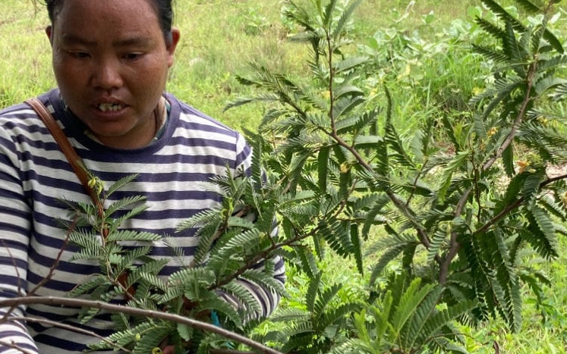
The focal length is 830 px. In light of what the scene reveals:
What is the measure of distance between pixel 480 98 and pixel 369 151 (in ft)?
0.74

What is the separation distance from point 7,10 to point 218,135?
26.3 feet

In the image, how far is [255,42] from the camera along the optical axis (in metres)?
6.87

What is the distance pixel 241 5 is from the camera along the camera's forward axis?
8984 mm

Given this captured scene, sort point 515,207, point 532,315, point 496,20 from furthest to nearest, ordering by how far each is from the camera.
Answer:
point 496,20
point 532,315
point 515,207

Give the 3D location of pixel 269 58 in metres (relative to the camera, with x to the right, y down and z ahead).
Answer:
(-0.11, -0.92, 6.47)

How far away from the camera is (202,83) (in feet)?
19.8

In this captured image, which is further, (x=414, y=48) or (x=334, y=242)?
(x=414, y=48)

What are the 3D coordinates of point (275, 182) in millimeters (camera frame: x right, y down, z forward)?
(-16, 10, 1573)

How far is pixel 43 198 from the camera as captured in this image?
1.51m

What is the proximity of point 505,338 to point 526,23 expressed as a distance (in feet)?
6.04

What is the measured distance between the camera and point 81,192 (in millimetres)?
1537

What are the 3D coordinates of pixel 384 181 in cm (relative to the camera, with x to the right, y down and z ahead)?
(17, 1, 140)

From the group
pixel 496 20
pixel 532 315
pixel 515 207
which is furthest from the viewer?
pixel 496 20

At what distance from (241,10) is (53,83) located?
10.1 ft

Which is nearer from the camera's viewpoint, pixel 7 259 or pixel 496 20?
pixel 7 259

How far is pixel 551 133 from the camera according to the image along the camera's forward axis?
1273 mm

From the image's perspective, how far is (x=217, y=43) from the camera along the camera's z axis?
7006 millimetres

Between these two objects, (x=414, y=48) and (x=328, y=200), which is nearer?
(x=328, y=200)

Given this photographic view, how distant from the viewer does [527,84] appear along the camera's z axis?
1.33m

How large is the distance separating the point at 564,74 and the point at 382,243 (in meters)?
3.79

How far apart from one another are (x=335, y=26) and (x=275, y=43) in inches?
213

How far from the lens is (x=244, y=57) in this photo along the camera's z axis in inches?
253
